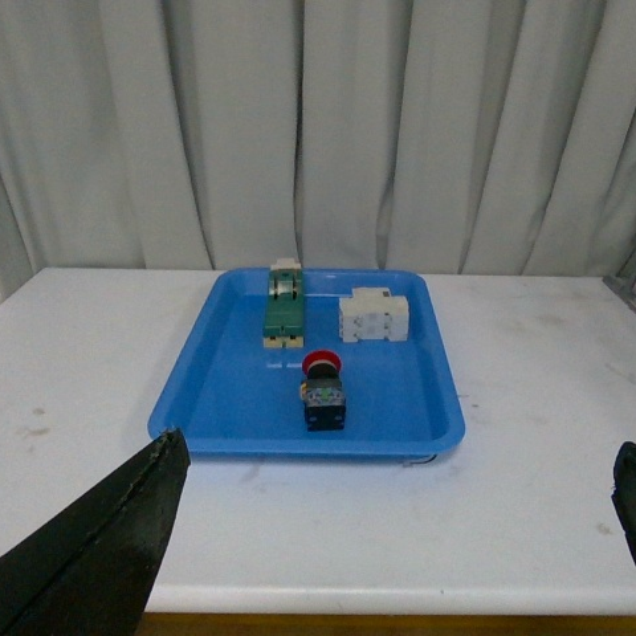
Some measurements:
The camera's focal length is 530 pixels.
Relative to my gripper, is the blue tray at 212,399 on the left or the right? The blue tray at 212,399? left.
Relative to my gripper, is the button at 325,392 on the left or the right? The button at 325,392? left.
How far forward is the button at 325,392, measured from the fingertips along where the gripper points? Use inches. I'd say 12.1 in.
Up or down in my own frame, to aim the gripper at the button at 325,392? In the gripper's own frame, pointing straight at the button at 325,392 requires the gripper to move down.
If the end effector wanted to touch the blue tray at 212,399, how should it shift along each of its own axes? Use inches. Shift 5.4 in left, 9.8 in down and 13.1 in forward.
